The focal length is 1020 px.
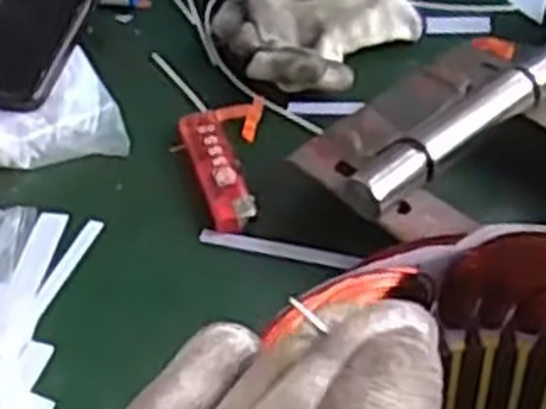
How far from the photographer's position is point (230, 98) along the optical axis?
22.76 inches

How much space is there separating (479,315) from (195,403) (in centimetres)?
9.9

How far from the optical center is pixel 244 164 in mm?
530

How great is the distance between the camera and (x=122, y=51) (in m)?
0.612

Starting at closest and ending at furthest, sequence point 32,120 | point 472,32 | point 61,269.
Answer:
1. point 61,269
2. point 32,120
3. point 472,32

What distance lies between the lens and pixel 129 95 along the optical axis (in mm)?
578

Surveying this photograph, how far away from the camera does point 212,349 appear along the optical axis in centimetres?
20.4

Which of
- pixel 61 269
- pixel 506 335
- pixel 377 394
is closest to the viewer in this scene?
pixel 377 394

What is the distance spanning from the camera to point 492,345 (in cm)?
27.0

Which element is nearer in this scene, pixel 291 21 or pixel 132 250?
pixel 132 250

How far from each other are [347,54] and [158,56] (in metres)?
0.111

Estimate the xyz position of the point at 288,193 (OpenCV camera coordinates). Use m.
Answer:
(0.008, -0.005, 0.513)

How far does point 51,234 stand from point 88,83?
10.8 centimetres

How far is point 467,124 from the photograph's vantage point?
1.603ft

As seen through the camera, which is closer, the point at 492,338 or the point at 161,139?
the point at 492,338

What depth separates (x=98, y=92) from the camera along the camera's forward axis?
0.575m

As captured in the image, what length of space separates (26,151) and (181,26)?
0.139m

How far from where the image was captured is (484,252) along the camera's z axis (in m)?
0.255

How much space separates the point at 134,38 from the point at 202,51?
0.044 meters

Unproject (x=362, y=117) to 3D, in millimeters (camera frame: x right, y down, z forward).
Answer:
(44, -43, 512)

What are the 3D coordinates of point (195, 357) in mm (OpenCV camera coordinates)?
(-16, 31, 204)

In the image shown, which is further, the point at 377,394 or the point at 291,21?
the point at 291,21

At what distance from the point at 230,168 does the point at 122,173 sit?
2.38 inches
